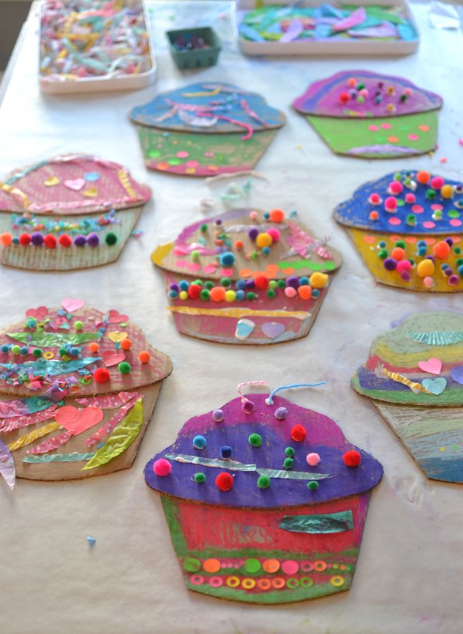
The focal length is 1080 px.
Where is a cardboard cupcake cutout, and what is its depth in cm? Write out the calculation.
Position in the image: (265, 500)
Endpoints: (154, 457), (361, 539)
Size in the image = √((361 − 154)² + (539 − 457)²) = 223 px
Physical size ≈ 22.0 cm
Distance from the camera = focal length × physical size / size in the image = 1080 × 22.0 / 223 = 106.5 cm
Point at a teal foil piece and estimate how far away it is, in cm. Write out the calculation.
Position in the image: (211, 462)
Endpoints: (165, 455), (259, 472)
Size in the image = √((259 − 165)² + (472 − 455)²) = 96 px
Physical size ≈ 9.8 cm
Distance from the camera = focal length × physical size / size in the image = 1080 × 9.8 / 96 = 110.2 cm
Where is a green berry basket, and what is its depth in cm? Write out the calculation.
Position in the image: (195, 53)
Endpoints: (169, 45), (220, 50)
Size in the image = √((220 − 169)² + (50 − 45)²) = 51 px
Physical size ≈ 8.0 cm
Distance from the camera = focal length × physical size / size in the image = 1080 × 8.0 / 51 = 169.4 cm
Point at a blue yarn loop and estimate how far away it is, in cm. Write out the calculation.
Position in the image: (291, 387)
Endpoints: (265, 399), (325, 381)
Size in the image = √((325 − 265)² + (399 − 381)²) = 63 px
Physical size ≈ 6.6 cm
Distance from the camera = focal length × physical size / size in the image = 1080 × 6.6 / 63 = 113.1 cm
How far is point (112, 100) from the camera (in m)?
1.633
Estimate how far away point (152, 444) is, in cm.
111.6
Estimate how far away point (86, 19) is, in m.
1.791
